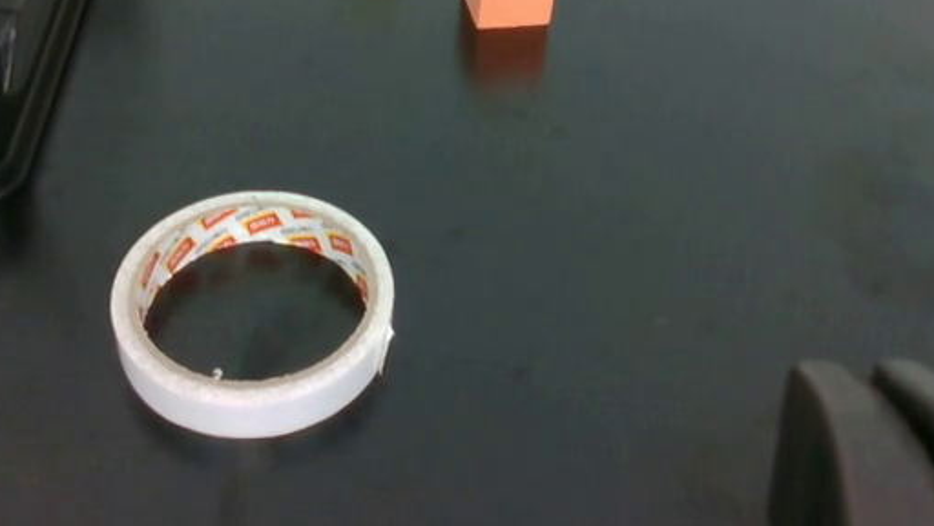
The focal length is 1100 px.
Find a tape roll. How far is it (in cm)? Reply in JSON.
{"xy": [203, 404], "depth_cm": 34.8}
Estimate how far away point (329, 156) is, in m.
0.467
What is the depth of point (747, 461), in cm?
37.0
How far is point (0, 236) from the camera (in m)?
0.417
